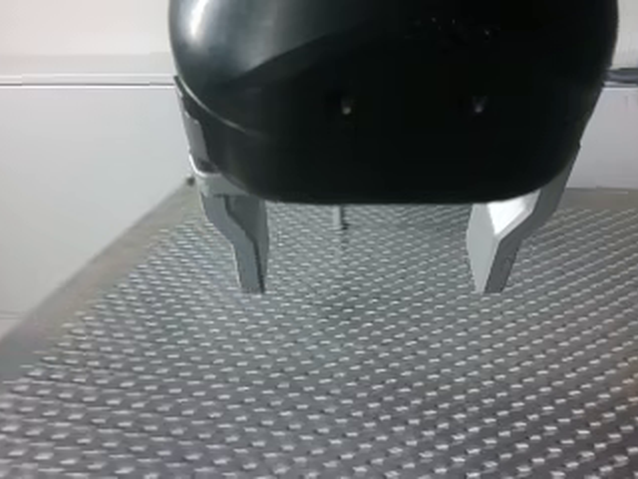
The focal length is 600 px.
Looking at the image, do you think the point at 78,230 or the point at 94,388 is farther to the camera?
the point at 78,230

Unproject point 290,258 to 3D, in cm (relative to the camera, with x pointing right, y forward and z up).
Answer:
(-3.1, 64.6, -2.0)

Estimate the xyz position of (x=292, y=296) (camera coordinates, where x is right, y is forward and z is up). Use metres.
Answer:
(-0.026, 0.576, -0.054)

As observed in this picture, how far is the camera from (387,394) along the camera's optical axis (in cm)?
44.5

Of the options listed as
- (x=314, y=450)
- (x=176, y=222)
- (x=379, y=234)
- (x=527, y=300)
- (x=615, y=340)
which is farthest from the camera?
(x=176, y=222)

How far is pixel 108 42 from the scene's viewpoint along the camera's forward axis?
157.7cm

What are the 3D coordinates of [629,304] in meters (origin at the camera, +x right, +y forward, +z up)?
(0.276, 0.537, -0.058)

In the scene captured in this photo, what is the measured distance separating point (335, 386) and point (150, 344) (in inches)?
6.63

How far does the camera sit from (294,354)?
49.4 cm

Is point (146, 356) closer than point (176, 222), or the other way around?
point (146, 356)

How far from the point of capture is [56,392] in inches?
18.28

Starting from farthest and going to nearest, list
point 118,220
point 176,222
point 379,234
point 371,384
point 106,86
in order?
point 118,220 > point 106,86 > point 176,222 > point 379,234 > point 371,384

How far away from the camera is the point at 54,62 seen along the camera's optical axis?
60.35 inches

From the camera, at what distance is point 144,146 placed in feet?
4.643

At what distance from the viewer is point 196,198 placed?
0.812 meters

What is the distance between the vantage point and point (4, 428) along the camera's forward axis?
43.2 centimetres

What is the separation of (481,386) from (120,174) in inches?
47.62

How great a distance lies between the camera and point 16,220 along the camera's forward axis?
1.627 metres

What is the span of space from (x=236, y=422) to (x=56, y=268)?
1404mm

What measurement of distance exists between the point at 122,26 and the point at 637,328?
1425 mm

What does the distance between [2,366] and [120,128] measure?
0.999 m

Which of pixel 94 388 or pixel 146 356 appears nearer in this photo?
pixel 94 388

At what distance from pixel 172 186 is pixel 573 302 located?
1.085 meters
